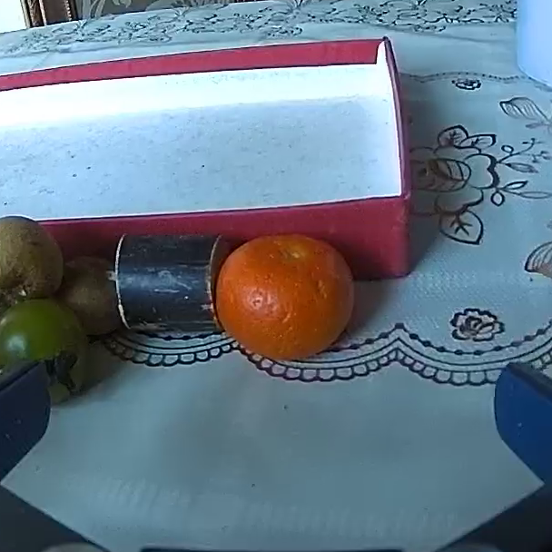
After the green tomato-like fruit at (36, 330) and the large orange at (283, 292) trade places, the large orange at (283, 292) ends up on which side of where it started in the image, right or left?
left

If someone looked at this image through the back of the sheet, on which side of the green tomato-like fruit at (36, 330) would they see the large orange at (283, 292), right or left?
left

